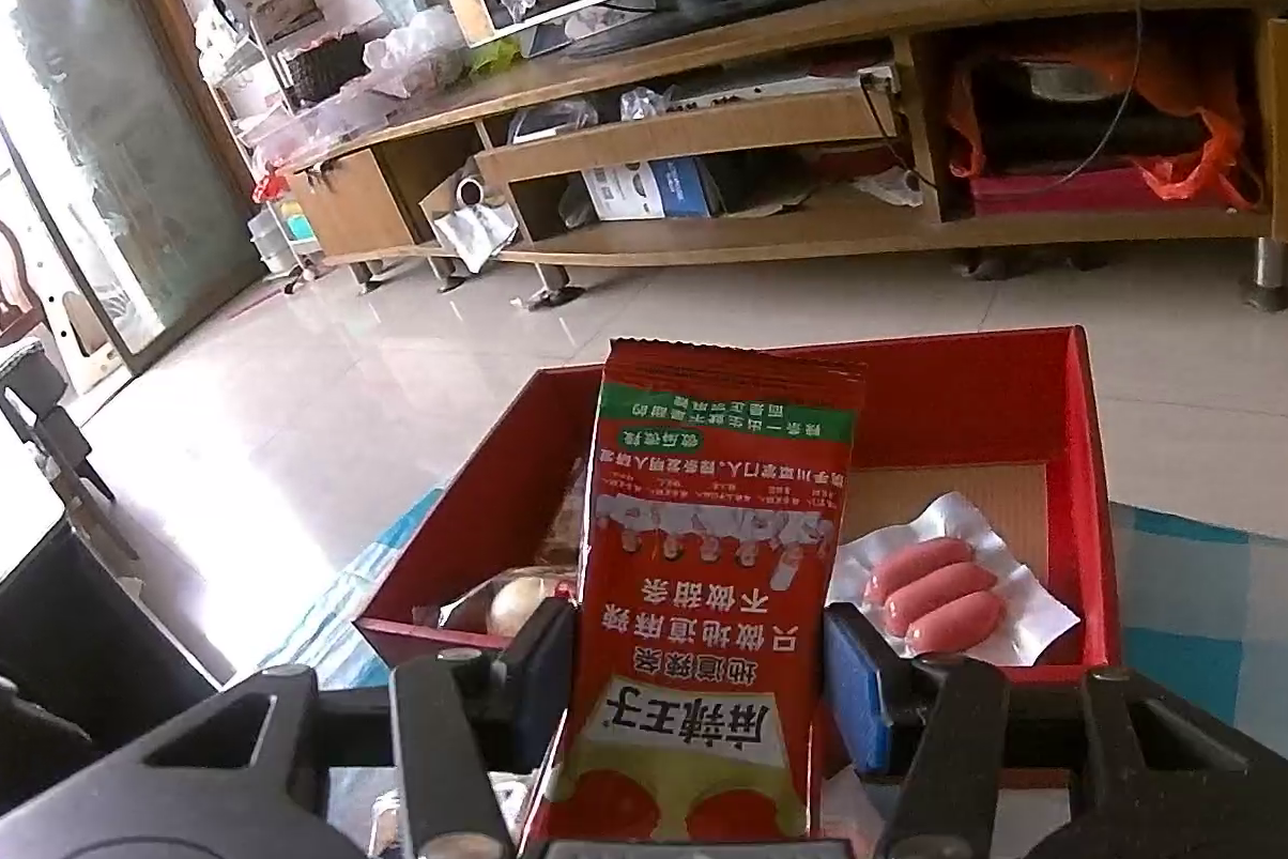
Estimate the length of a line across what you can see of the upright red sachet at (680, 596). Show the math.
Real span ≈ 4.2 cm
Edge pixels: (580, 586), (821, 612)
Span in pixels = √((821 − 580)² + (612 − 586)²) = 242 px
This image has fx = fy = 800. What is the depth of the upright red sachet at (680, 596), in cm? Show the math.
Distance from the camera = focal length × real span / span in pixels = 800 × 4.2 / 242 = 13.9 cm
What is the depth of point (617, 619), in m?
0.134
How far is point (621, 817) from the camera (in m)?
0.121
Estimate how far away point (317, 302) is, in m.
2.051
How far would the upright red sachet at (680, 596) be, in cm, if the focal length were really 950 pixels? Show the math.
Distance from the camera = focal length × real span / span in pixels = 950 × 4.2 / 242 = 16.5 cm
